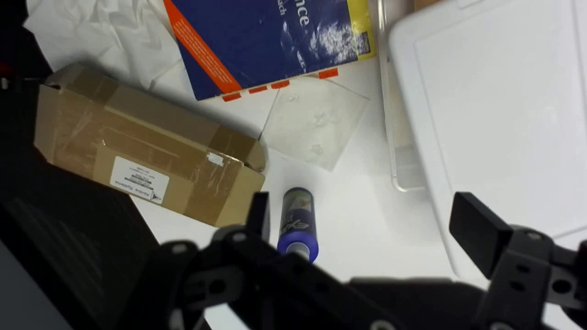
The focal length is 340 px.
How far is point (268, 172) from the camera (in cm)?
53.1
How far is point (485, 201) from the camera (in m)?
0.402
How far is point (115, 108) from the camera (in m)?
0.427
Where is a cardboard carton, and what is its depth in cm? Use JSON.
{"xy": [151, 151], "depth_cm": 45.3}
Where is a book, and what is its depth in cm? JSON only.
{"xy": [275, 41], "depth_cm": 41.8}
